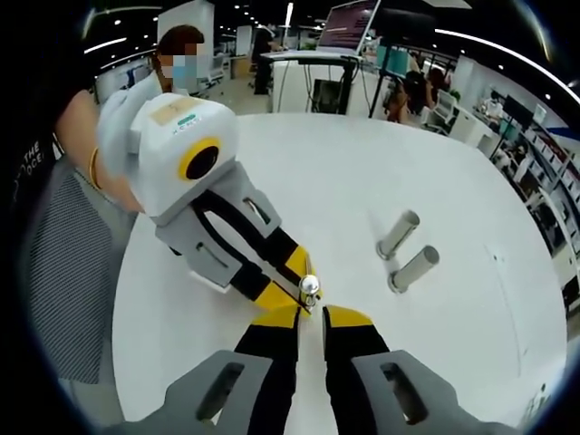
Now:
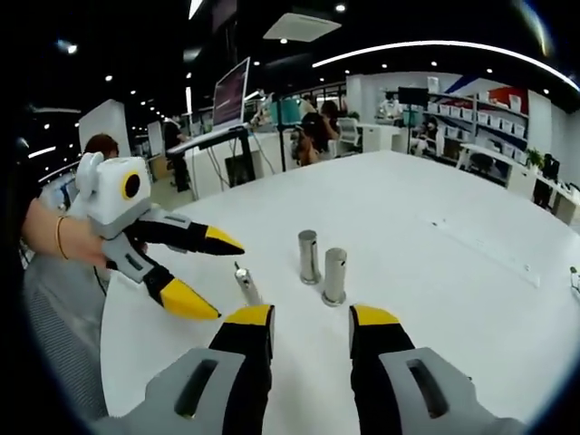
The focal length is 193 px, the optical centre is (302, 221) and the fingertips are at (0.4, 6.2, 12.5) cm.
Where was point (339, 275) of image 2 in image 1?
[418, 271]
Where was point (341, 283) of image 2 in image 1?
[414, 277]
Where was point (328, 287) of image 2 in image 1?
[401, 274]
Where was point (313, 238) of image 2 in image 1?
[415, 224]
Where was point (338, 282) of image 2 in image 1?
[412, 275]
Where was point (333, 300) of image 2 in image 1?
[396, 286]
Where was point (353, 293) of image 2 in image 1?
[417, 293]
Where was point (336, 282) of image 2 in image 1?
[411, 274]
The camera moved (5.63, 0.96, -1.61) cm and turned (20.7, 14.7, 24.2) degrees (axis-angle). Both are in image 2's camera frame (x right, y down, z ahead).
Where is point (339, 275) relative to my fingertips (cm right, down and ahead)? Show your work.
Same point in image 1: (418, 271)
Lens distortion: too large to triangulate
Depth ≈ 16.8 cm
Right of the camera ≈ 3.3 cm
Down from the camera ≈ 4.9 cm
From the fingertips = (right, down, depth) − fingertips = (3.3, 4.9, 16.8) − (0.4, 6.2, 12.5) = (2.9, -1.3, 4.3) cm
Between the fingers? no
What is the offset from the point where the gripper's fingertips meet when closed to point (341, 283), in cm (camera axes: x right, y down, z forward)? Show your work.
Same point in image 1: (414, 277)
Lens distortion: too large to triangulate
Depth ≈ 17.6 cm
Right of the camera ≈ 3.7 cm
Down from the camera ≈ 6.0 cm
From the fingertips = (right, down, depth) − fingertips = (3.7, 6.0, 17.6) − (0.4, 6.2, 12.5) = (3.3, -0.2, 5.1) cm
Between the fingers? no
